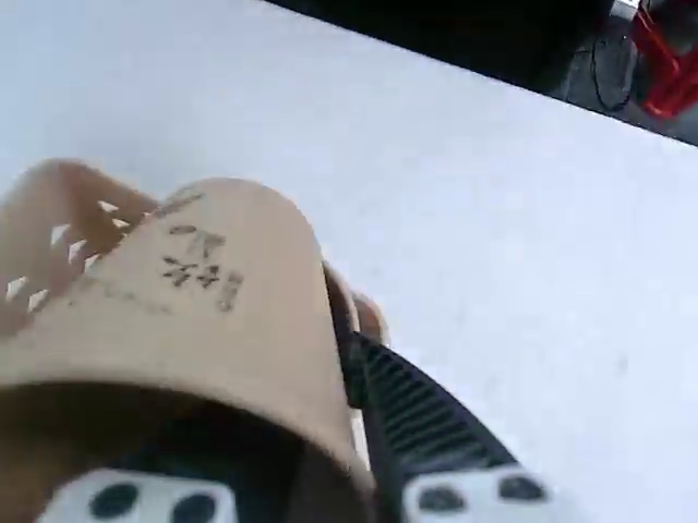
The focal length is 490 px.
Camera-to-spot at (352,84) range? 37.2 cm.
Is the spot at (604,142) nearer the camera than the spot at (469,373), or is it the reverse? The spot at (469,373).
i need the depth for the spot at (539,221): 35.4 cm.
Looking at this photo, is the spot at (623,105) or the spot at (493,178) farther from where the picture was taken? The spot at (623,105).
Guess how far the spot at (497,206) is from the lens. 35.4 cm.
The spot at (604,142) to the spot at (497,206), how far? 10.1 cm.
